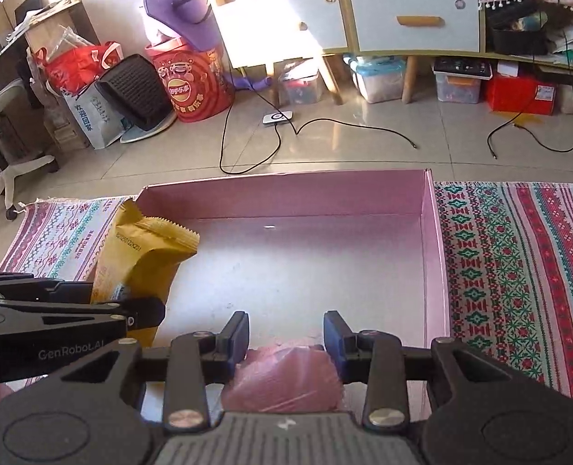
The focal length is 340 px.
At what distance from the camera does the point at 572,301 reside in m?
0.171

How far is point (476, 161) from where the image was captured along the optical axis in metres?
0.751

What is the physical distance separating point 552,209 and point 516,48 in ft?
2.646

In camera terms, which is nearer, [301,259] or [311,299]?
[311,299]

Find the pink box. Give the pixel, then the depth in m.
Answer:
[288, 190], 0.268 m

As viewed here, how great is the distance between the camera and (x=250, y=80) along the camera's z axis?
1097 millimetres

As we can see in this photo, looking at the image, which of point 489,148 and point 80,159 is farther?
point 80,159

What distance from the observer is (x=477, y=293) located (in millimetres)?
200

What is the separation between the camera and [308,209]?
0.908 feet

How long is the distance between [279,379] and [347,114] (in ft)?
3.391

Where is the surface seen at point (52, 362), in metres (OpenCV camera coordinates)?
(-0.087, 0.048, 0.098)

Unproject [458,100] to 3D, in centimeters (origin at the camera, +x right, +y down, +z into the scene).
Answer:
(54.6, -42.5, 93.1)

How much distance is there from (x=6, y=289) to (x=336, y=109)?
1.057 metres

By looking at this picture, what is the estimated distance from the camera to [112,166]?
1.197m

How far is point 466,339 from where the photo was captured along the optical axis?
181mm

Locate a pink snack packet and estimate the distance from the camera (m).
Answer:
[284, 380], 0.092 m

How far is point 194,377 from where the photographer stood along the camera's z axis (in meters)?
0.070

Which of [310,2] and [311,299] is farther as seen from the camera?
[310,2]

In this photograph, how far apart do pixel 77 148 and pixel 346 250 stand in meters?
1.670
